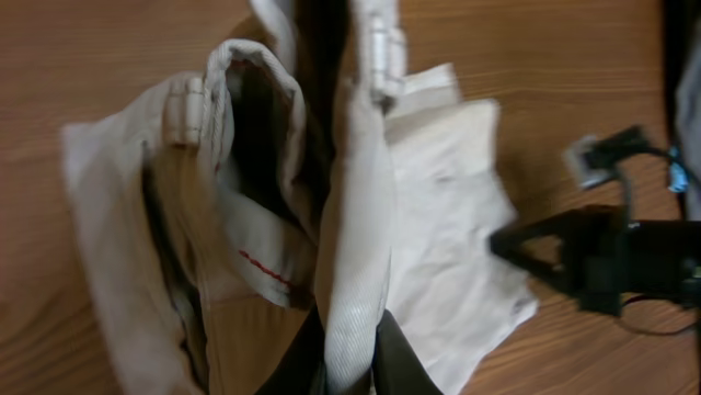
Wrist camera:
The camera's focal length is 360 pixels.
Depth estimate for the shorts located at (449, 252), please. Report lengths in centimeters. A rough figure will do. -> 32cm
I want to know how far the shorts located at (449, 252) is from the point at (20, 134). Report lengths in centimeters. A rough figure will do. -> 33cm
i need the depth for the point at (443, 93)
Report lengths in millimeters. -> 334mm
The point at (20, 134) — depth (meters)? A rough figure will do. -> 0.23m
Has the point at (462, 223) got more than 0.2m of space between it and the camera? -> Yes
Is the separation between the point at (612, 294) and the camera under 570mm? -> Yes
